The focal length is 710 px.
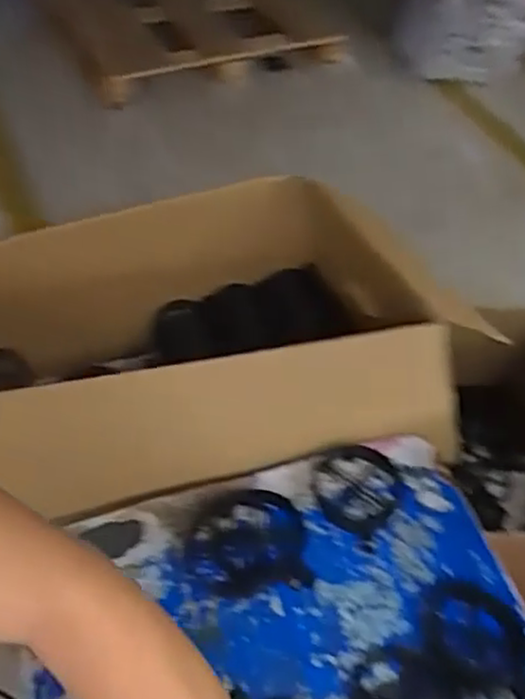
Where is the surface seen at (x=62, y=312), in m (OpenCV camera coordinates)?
(-0.353, -0.065, 1.241)

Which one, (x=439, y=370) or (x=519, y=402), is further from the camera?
(x=519, y=402)

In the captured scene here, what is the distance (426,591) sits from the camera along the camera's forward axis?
0.753m

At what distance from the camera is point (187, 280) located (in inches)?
48.56

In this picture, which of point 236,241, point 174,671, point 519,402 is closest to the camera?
point 174,671

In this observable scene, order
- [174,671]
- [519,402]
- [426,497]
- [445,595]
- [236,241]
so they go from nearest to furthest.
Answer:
[174,671] → [445,595] → [426,497] → [236,241] → [519,402]

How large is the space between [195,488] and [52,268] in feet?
1.811

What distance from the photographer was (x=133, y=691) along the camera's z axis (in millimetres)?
401

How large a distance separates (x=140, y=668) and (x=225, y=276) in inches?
34.95

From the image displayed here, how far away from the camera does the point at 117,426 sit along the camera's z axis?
0.847 m

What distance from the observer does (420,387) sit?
2.940ft

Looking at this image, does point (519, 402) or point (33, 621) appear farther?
point (519, 402)

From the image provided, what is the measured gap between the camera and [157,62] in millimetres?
2657

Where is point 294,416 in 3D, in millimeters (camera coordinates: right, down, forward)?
(40, 84, 886)

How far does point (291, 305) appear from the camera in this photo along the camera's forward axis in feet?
4.087

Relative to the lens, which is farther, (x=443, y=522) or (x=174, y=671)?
(x=443, y=522)

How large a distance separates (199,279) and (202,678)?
0.867 m

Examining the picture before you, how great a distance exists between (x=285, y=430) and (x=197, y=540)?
0.615ft

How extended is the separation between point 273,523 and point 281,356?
7.93 inches

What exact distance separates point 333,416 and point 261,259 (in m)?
0.400

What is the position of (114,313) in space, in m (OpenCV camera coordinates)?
(-0.265, -0.065, 1.263)

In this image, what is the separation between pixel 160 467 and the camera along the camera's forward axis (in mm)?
863

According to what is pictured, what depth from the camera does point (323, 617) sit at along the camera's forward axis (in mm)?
727
